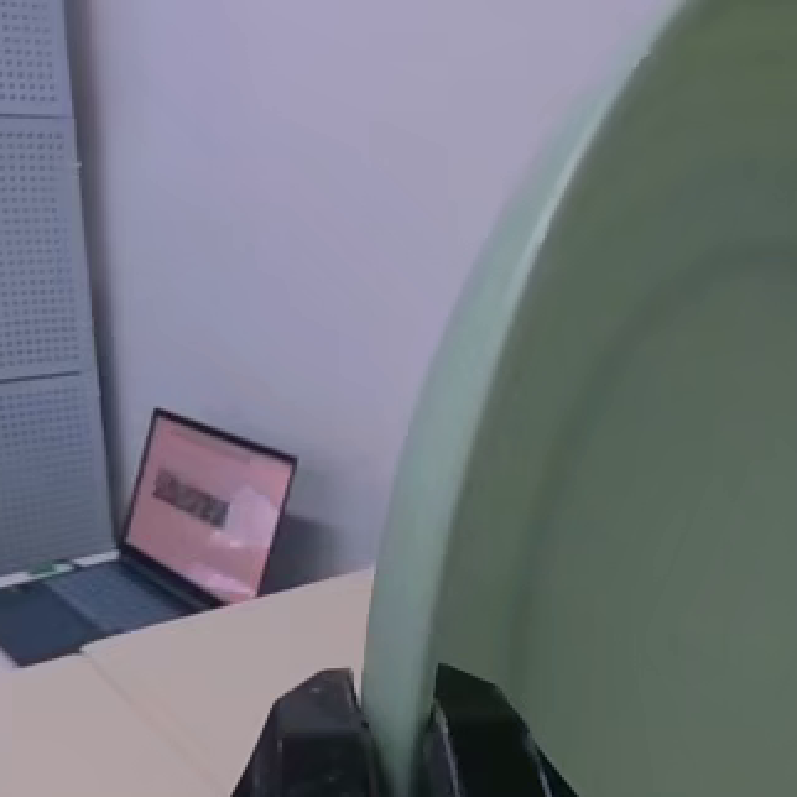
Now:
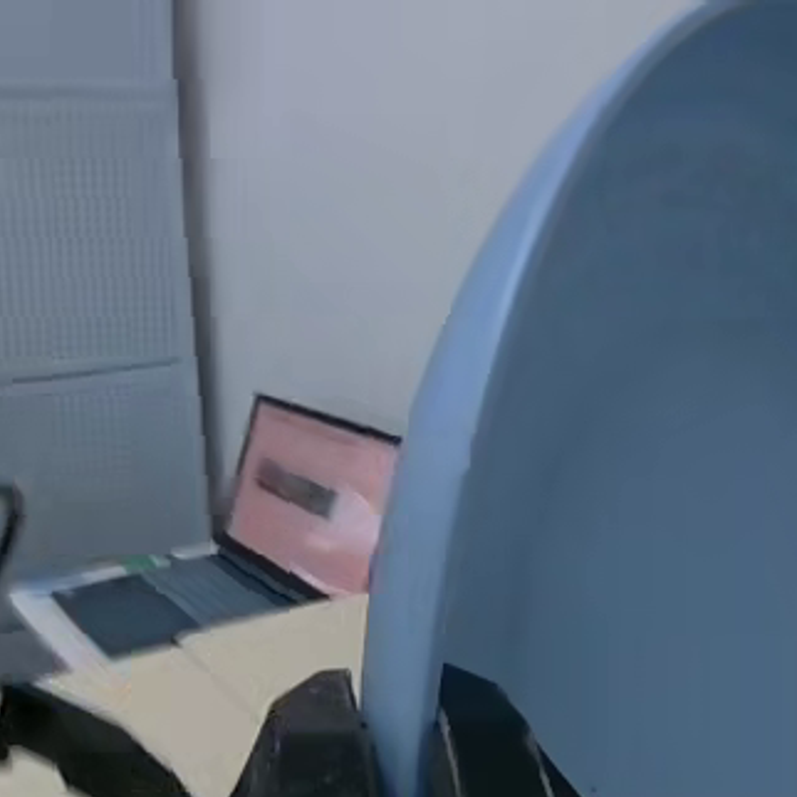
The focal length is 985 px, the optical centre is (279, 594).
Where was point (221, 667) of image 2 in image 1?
[123, 676]
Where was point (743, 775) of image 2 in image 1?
hidden
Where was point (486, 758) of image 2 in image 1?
on the gripper
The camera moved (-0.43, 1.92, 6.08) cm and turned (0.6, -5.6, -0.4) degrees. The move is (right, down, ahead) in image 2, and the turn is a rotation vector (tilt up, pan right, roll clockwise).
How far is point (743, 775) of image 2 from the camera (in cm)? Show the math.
Same point in image 1: hidden, so can't triangulate
Depth by eye ≈ 15.7 cm
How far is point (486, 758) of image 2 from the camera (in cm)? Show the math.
Same point in image 1: it moves with the camera, so can't triangulate
Depth by eye ≈ 7.3 cm
